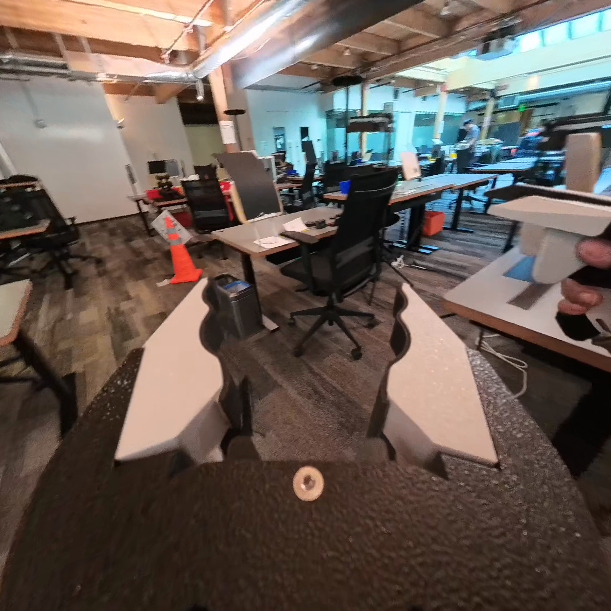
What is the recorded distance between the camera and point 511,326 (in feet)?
2.020

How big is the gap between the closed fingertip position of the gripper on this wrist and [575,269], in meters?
0.203

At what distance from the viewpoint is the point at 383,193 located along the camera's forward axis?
4.234 feet

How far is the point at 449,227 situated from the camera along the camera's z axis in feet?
13.375

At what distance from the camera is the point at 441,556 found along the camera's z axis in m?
0.041

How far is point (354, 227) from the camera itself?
1.347m

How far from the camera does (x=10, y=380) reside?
152.3cm

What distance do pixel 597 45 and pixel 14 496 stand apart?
8.720m

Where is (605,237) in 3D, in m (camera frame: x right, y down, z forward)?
(0.197, -0.045, 0.168)

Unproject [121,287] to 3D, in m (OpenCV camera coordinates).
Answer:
(-2.101, -0.208, 2.920)

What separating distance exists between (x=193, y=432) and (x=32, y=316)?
11.682ft

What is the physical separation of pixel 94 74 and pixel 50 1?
855 mm

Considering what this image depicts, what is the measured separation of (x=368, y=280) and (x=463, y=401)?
5.437 feet

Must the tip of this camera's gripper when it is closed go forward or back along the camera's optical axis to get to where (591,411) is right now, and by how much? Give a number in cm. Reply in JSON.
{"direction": "forward", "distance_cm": 45.8}

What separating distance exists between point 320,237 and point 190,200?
2.233m

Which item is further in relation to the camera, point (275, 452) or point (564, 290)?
point (275, 452)

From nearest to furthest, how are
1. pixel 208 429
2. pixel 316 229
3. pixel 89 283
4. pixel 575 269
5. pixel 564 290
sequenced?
1. pixel 208 429
2. pixel 575 269
3. pixel 564 290
4. pixel 316 229
5. pixel 89 283

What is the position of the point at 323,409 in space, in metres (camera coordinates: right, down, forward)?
(0.094, 0.552, 1.362)

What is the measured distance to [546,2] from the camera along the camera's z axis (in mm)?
4547

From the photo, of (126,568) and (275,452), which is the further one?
(275,452)

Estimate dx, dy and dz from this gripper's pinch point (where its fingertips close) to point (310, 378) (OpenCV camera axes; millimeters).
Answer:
(28, 457, 1407)

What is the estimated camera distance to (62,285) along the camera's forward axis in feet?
10.124

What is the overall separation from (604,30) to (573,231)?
777.4cm

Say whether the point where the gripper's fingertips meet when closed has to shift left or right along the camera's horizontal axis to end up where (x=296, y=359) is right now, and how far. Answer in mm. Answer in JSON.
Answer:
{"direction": "left", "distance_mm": 59}

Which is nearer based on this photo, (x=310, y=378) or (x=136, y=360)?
(x=136, y=360)

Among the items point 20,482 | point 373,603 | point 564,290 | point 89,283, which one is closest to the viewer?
point 373,603

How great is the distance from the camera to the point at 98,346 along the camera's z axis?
198.4 cm
